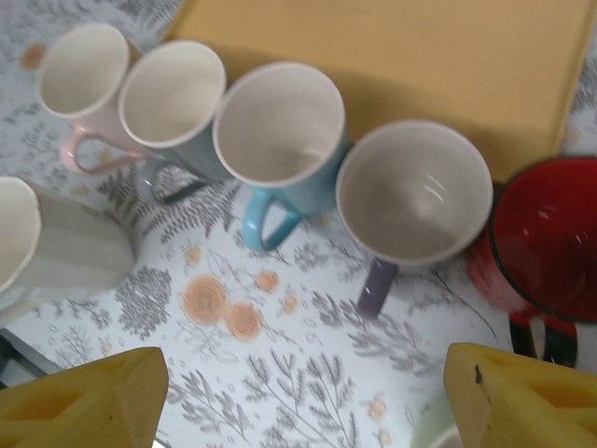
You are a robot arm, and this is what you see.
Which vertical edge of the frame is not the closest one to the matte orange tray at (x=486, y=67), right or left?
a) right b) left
b
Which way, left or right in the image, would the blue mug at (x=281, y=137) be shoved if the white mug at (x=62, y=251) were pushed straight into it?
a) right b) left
a
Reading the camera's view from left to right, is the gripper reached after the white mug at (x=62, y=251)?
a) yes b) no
a
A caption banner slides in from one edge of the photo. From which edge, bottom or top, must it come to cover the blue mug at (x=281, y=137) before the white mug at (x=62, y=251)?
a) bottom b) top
b
